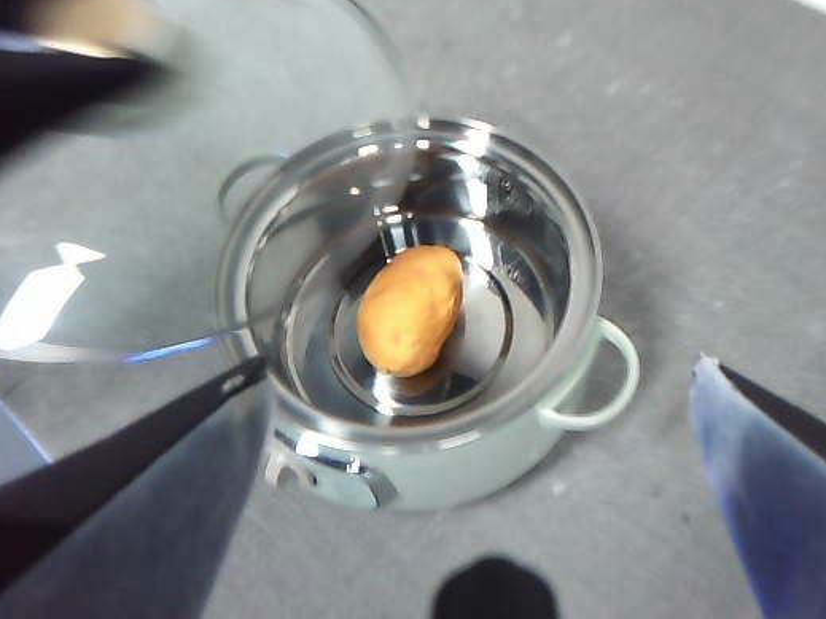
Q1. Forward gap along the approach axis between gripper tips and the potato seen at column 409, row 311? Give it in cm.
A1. Around 29.6 cm.

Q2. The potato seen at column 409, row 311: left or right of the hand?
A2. Left.

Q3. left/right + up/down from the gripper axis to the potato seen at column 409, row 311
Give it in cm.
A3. Left by 4.7 cm; down by 14.0 cm.

